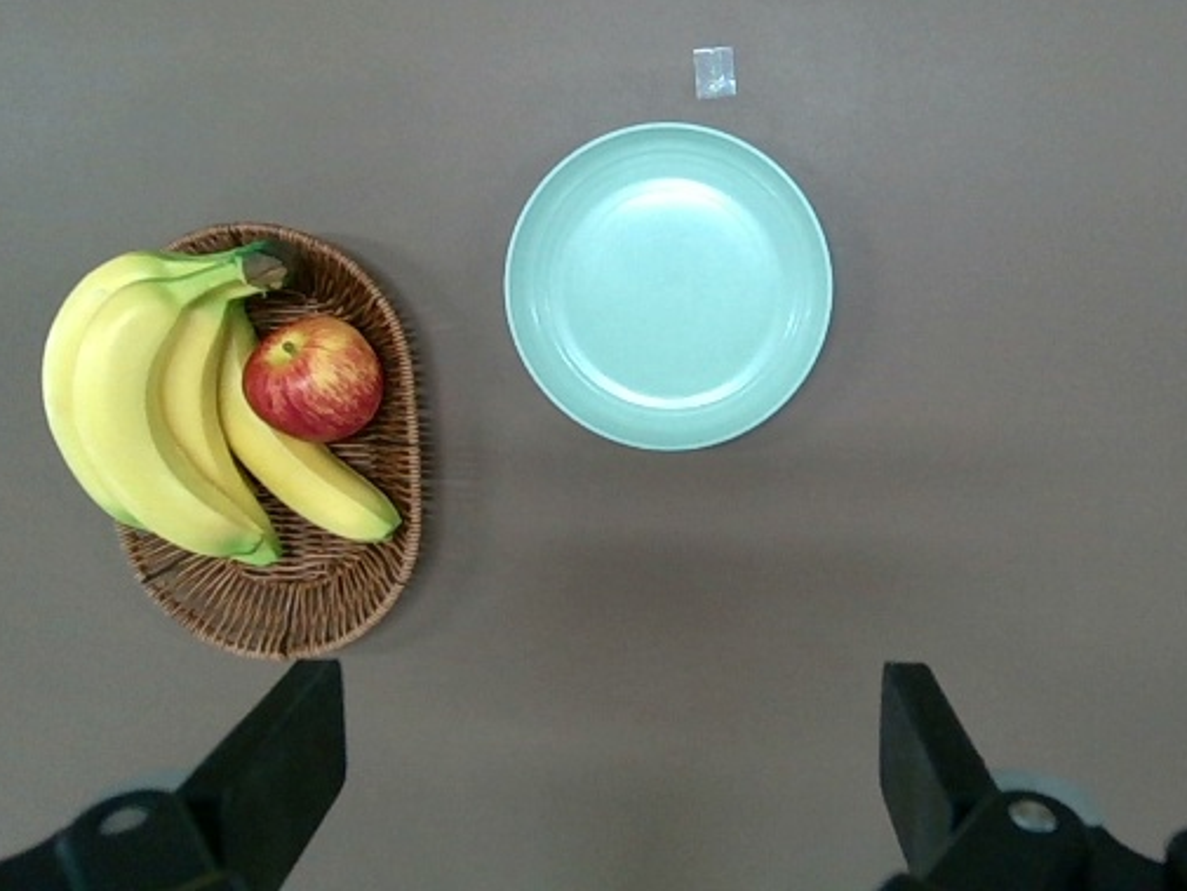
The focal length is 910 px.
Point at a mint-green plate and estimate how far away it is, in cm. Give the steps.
Location: (668, 278)
Edge pixels: (668, 123), (668, 450)
Apparent size = 450 - 123 = 327 px
Physical size ≈ 19.7 cm
Distance from the camera = focal length * physical size / apparent size = 910 * 19.7 / 327 = 54.8 cm
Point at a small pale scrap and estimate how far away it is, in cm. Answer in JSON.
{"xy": [715, 62], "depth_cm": 55.6}
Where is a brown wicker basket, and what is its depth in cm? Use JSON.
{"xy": [297, 607], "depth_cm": 59.6}
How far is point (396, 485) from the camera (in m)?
0.58
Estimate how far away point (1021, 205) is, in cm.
55.1
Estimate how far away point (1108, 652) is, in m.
0.57
